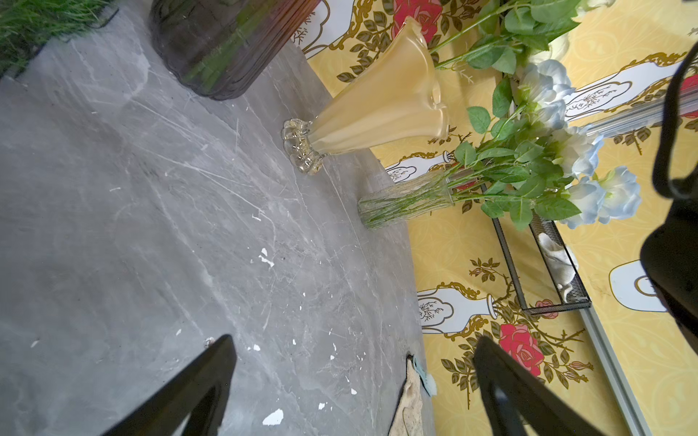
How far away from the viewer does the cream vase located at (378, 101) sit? Seen from the camera, the cream vase located at (378, 101) lies at a depth of 0.302 m.
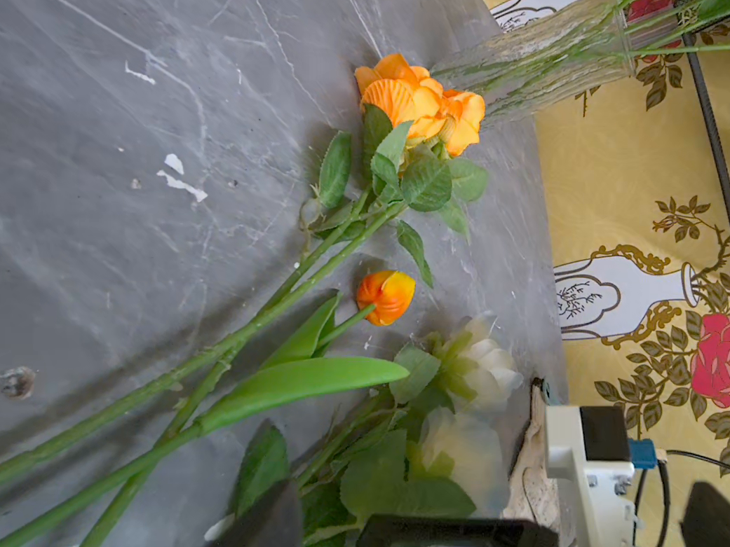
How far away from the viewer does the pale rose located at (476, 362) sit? Seen from the camera, the pale rose located at (476, 362) lies at a depth of 0.344 m.
